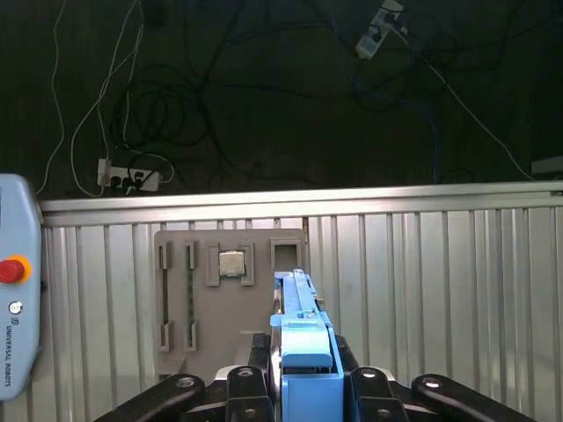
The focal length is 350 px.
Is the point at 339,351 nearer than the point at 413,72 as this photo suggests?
Yes

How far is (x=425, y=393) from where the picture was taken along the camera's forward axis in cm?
10.4

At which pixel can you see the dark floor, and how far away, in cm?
[158,113], 131.9 cm

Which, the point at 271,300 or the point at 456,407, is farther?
the point at 271,300

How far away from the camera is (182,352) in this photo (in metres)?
0.479

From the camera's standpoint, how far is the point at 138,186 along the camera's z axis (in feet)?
4.235

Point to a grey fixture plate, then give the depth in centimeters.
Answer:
(189, 289), 46.9 centimeters

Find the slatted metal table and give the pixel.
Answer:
(421, 280)

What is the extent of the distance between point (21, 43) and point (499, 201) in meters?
1.676

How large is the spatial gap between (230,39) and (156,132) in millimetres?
454

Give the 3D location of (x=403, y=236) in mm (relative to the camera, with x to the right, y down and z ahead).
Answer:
(174, 31, 498)

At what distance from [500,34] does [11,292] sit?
5.595ft

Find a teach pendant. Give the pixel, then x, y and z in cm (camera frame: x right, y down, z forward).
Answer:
[13, 299], at (-34.9, 10.9, 44.8)

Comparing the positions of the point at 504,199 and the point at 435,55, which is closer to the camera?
the point at 504,199

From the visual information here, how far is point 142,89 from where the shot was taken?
1.319m

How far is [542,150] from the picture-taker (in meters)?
1.358

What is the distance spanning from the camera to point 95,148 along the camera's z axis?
1.318 meters

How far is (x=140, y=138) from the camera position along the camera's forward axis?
1319 millimetres

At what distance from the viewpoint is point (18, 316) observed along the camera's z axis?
0.449m

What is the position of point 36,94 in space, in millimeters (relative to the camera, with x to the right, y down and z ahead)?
(-942, -466, 1321)

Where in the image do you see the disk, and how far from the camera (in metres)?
(303, 329), 0.133 metres

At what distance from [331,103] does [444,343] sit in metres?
1.037
